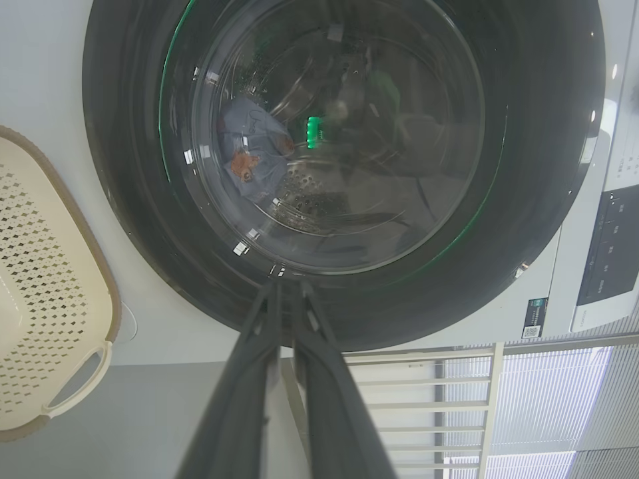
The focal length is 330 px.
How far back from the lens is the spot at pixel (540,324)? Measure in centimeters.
44.7 centimeters
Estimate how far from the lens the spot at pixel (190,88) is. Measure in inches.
12.7 inches
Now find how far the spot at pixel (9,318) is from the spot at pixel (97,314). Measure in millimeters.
124 millimeters
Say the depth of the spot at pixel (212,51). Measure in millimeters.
324 millimeters
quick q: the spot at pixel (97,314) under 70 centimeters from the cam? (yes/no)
yes
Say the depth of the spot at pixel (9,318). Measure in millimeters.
405 millimeters
